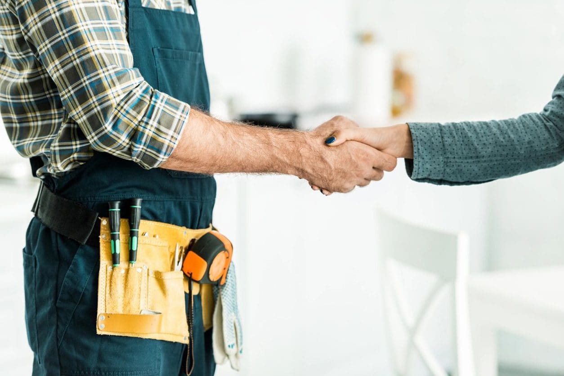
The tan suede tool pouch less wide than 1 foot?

yes

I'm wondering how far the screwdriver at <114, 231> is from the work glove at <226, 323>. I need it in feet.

Around 1 foot, point to point.

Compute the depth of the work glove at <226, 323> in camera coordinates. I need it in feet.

6 feet from the camera.

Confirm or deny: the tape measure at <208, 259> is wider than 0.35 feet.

no

